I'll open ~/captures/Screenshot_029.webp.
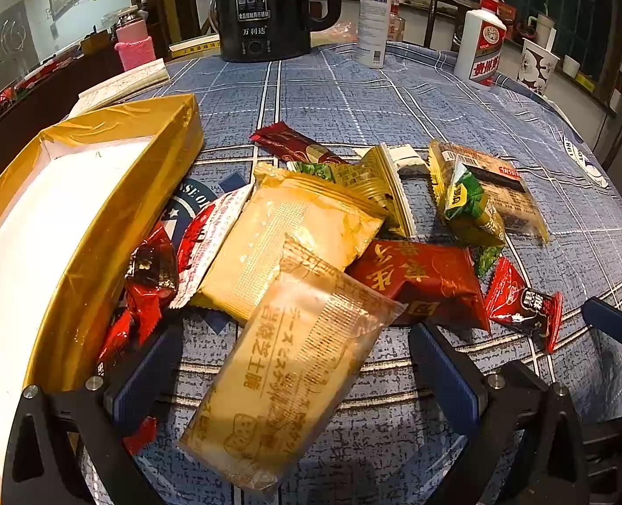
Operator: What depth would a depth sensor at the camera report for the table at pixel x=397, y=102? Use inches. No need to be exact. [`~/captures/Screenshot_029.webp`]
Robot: 10in
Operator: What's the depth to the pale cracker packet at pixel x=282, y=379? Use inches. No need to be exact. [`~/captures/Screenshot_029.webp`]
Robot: 3in
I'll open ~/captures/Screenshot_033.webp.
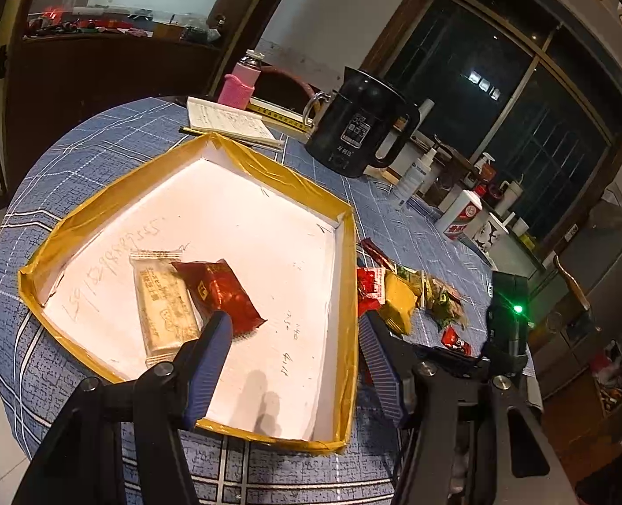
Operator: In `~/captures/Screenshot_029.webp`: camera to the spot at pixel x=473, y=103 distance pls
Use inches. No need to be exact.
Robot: 11in
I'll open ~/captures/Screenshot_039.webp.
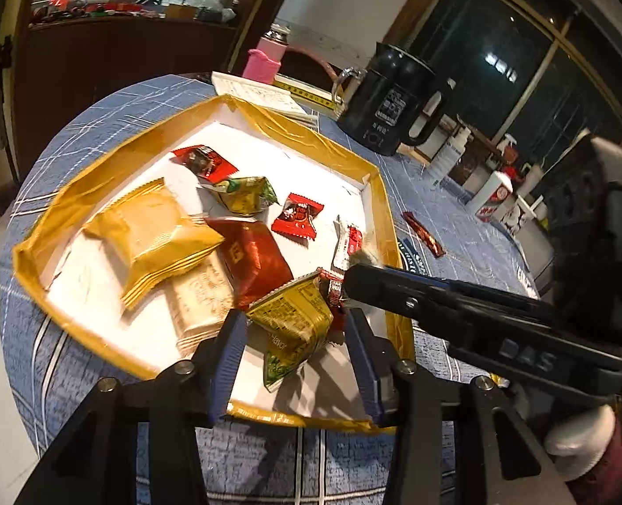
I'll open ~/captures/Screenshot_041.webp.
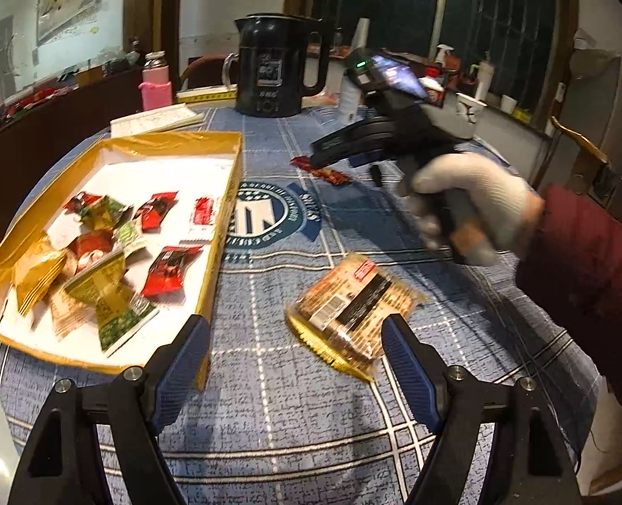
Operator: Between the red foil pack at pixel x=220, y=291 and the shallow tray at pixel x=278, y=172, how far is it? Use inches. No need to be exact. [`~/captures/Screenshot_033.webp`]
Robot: 9in
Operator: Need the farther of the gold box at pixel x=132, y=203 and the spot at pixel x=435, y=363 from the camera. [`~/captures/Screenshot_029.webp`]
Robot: the gold box at pixel x=132, y=203
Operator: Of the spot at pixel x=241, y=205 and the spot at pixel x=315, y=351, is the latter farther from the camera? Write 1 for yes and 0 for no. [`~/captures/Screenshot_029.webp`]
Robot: 0
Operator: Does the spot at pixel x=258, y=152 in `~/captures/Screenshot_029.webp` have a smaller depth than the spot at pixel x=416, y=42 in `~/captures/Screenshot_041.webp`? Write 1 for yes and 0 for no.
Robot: 1
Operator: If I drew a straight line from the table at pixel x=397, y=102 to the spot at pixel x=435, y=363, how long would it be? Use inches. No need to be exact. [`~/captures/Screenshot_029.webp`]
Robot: 11in
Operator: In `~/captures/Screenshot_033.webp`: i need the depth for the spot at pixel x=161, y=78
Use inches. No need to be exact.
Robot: 41in
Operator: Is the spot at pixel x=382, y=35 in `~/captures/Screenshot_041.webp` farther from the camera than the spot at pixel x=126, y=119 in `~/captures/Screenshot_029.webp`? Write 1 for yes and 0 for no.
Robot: 1
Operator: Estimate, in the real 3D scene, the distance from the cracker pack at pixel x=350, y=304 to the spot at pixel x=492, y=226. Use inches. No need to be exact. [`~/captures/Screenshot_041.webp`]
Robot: 5in
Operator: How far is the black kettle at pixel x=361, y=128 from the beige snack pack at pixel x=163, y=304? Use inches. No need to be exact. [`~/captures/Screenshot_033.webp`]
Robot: 21in
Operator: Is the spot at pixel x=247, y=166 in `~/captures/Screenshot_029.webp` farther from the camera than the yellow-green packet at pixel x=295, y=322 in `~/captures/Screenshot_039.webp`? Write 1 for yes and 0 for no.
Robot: 1
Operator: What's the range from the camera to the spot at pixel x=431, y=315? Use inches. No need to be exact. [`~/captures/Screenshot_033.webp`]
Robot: 15in
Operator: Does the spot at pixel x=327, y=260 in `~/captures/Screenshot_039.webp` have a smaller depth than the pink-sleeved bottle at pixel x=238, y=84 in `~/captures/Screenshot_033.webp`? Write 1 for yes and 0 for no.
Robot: 1
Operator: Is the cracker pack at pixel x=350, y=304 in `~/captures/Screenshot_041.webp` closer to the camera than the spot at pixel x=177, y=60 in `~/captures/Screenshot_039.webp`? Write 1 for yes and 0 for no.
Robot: 1
